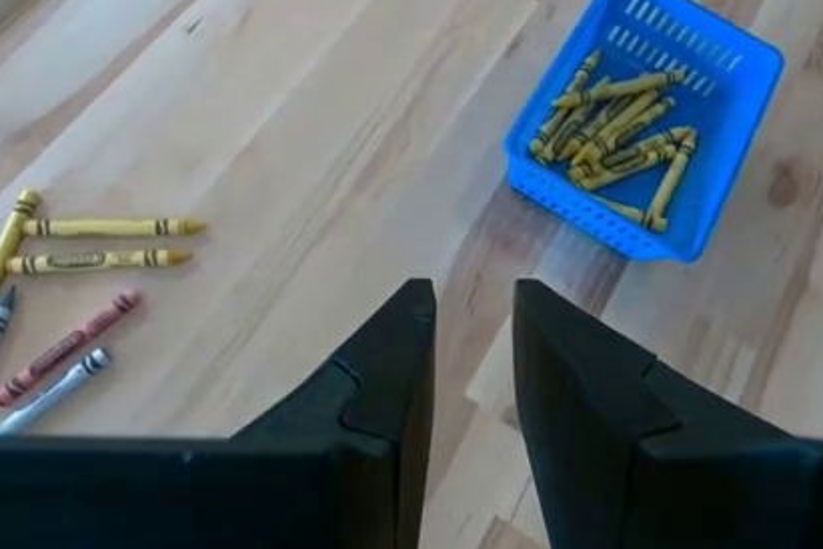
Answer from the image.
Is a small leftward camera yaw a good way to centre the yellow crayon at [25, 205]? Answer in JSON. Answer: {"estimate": "yes"}
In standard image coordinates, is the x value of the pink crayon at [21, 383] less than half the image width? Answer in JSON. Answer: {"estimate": "yes"}
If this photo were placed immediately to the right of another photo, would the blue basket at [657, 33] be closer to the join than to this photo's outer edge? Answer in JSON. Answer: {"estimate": "no"}
